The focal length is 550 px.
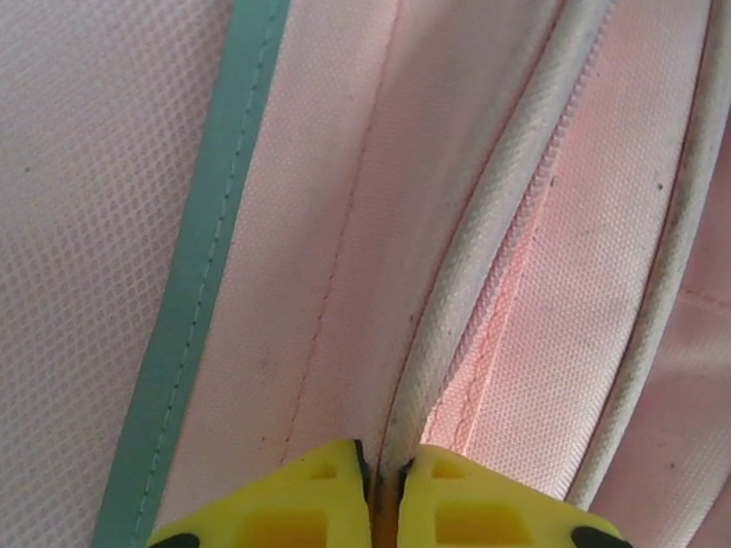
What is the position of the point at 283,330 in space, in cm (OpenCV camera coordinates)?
(-1.6, 1.1, 10.6)

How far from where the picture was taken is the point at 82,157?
101mm

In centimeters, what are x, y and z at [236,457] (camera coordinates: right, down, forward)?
(-2.5, 3.6, 10.8)

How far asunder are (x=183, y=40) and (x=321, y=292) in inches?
2.13

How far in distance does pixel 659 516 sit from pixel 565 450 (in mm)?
27

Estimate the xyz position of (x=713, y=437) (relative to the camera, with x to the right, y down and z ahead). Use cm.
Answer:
(7.5, 3.5, 11.5)

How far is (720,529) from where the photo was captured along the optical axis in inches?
4.48

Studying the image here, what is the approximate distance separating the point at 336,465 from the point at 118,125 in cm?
7.3

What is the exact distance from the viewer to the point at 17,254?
99 mm

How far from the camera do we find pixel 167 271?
4.11 inches

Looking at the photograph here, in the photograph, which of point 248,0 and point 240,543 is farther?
point 248,0

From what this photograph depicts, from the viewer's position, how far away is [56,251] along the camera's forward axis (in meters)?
0.100

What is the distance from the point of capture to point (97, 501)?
0.106 metres

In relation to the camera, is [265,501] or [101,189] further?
[101,189]

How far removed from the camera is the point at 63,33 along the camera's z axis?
0.334 ft

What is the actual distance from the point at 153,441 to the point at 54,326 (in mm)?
29

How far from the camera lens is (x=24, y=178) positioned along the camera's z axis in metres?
0.099

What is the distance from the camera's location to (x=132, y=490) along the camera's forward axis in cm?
10.7

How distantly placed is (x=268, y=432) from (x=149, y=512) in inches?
1.13

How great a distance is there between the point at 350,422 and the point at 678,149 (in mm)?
85
